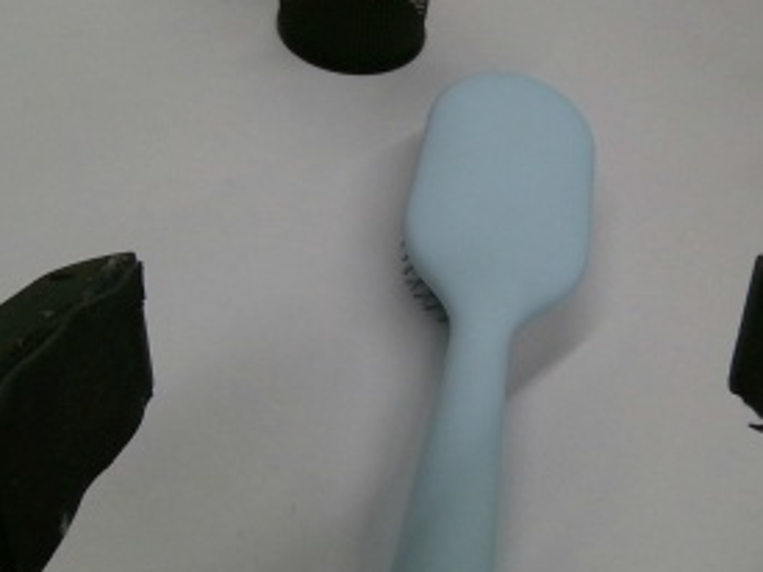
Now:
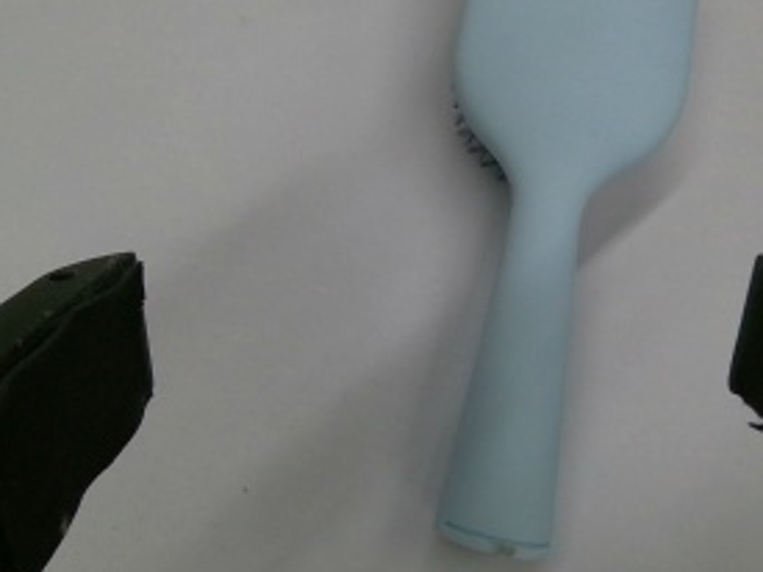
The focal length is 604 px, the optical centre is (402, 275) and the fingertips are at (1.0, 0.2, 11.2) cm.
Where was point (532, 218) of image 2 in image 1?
[467, 344]
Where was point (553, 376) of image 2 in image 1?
[488, 479]
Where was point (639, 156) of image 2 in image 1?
[554, 298]
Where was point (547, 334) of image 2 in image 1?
[482, 442]
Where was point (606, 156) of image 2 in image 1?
[527, 296]
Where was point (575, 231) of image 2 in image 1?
[504, 359]
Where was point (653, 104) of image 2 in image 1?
[563, 257]
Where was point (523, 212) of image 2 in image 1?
[459, 340]
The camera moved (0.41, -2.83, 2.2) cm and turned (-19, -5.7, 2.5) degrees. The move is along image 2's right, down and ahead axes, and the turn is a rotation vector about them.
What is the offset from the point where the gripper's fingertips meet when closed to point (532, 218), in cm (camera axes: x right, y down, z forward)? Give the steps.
In image 1: (467, 344)
Lens distortion: small
Without the rotation = (467, 344) rotated by (19, 5.7, -2.5) degrees = (530, 136)
Disparity in y = 136 - 218 = -82 px
Pixels from centre = 136 - 275 = -139 px
Depth = (focal length * move down - pixels from centre * move ahead) / disparity = (604 * (-2.83) - (-139) * 2.2) / (-82) = (-1709.32 - (-305.8)) / (-82) = -1403.52 / (-82) = 17.1 cm
Right of the camera = (x - centre x) * depth / focal length = (532 - 402) * 17.1 / 604 = 3.7 cm
Down from the camera = (y - centre y) * depth / focal length = (218 - 275) * 17.1 / 604 = -1.6 cm
Offset = (right, down, depth) - fingertips = (3.7, -1.6, 17.1) - (1.0, 0.2, 11.2) = (2.7, -1.8, 5.9) cm
If I closed now, would that point be between the fingertips? no
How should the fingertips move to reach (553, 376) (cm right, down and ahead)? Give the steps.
In image 1: (488, 479)
Lens distortion: small
Without the rotation = (488, 479) rotated by (19, 5.7, -2.5) degrees = (549, 268)
Disparity in y = 268 - 376 = -108 px
Pixels from centre = 268 - 275 = -7 px
Depth = (focal length * move down - pixels from centre * move ahead) / disparity = (604 * (-2.83) - (-7) * 2.2) / (-108) = (-1709.32 - (-15.4)) / (-108) = -1693.92 / (-108) = 15.7 cm
Right of the camera = (x - centre x) * depth / focal length = (553 - 402) * 15.7 / 604 = 3.9 cm
Down from the camera = (y - centre y) * depth / focal length = (376 - 275) * 15.7 / 604 = 2.6 cm
Offset = (right, down, depth) - fingertips = (3.9, 2.6, 15.7) - (1.0, 0.2, 11.2) = (2.9, 2.4, 4.5) cm
If I closed now, would that point be between the fingertips? no
